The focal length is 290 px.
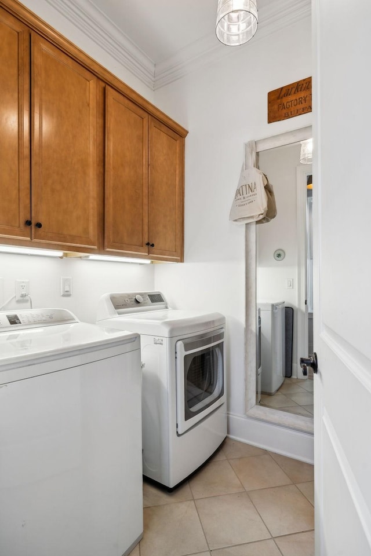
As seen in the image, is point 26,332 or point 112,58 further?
point 112,58

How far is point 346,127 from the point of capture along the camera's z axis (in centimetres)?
49

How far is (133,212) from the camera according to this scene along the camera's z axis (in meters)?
2.03

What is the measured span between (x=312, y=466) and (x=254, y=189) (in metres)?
1.87

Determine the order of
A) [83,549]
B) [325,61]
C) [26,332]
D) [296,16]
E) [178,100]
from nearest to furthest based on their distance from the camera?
[325,61] → [83,549] → [26,332] → [296,16] → [178,100]

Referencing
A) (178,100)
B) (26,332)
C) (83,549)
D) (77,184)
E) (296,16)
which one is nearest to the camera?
(83,549)

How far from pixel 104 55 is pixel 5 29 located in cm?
112

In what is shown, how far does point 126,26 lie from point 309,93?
149 centimetres

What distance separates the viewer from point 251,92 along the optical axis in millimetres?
2221

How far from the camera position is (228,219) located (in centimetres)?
231

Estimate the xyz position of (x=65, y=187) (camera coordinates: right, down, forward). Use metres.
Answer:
(-0.65, -0.49, 1.61)

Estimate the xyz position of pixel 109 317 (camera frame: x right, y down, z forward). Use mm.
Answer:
(-505, 263, 1950)

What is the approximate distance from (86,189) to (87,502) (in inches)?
59.3

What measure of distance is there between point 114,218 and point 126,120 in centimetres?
67

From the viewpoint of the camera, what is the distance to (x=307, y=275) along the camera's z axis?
2.04m

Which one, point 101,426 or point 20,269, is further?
point 20,269

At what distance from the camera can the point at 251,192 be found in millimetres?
2100

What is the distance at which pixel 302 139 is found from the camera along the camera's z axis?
2.03 meters

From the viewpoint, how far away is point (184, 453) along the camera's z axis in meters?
1.69

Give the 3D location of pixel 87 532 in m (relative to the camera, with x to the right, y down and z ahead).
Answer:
(-0.36, 0.95, 1.10)

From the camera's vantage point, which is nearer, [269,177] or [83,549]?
[83,549]

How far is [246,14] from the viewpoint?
1579 millimetres

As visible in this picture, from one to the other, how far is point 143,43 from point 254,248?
76.1 inches
